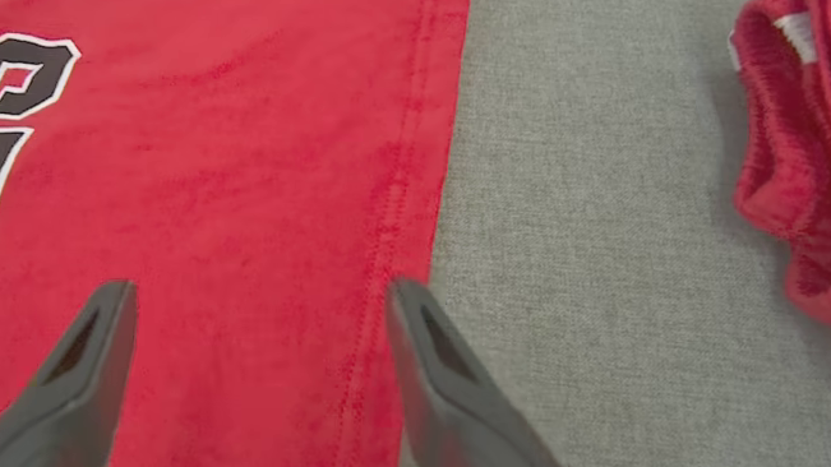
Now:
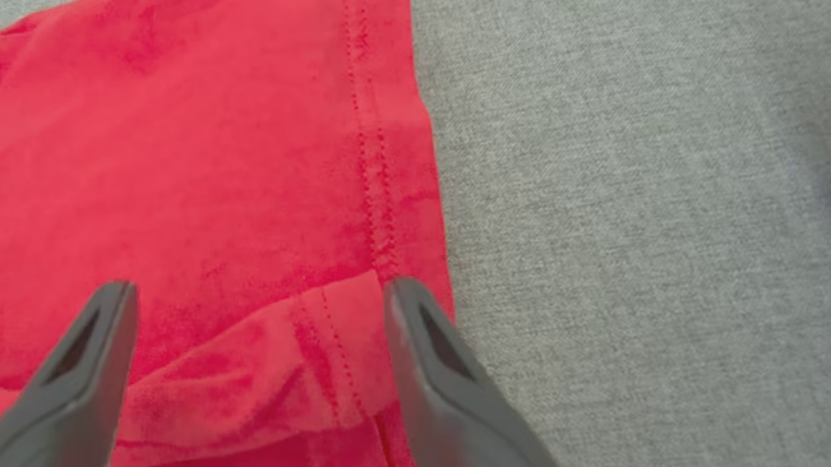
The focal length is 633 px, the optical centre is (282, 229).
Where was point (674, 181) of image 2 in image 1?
[615, 54]
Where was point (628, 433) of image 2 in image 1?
[553, 162]
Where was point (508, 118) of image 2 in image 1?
[520, 4]
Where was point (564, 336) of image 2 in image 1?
[526, 111]
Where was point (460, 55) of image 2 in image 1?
out of view
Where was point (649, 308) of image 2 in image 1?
[582, 107]
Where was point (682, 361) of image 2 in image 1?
[595, 136]
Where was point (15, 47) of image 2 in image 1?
out of view
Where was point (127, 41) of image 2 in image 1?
out of view
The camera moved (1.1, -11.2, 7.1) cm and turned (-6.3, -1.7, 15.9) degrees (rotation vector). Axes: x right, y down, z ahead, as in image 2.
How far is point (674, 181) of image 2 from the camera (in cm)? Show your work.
Match in image 1: (615, 54)
Lens distortion: small
With the camera's turn undone = (615, 54) rotated by (6.3, 1.7, -15.9) degrees = (580, -120)
Shift in y = -120 - 181 = -301 px
Pixels from centre = -120 - 229 = -349 px
Depth = (focal length * move down - pixels from centre * move ahead) / shift = (633 * (-11.2) - (-349) * 7.1) / (-301) = (-7089.6 - (-2477.9)) / (-301) = -4611.7 / (-301) = 15.3 cm
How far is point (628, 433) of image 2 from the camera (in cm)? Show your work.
Match in image 1: (553, 162)
Lens distortion: small
With the camera's turn undone = (553, 162) rotated by (6.3, 1.7, -15.9) degrees = (543, 12)
Shift in y = 12 - 433 = -421 px
Pixels from centre = 12 - 229 = -217 px
Depth = (focal length * move down - pixels from centre * move ahead) / shift = (633 * (-11.2) - (-217) * 7.1) / (-421) = (-7089.6 - (-1540.7)) / (-421) = -5548.9 / (-421) = 13.2 cm
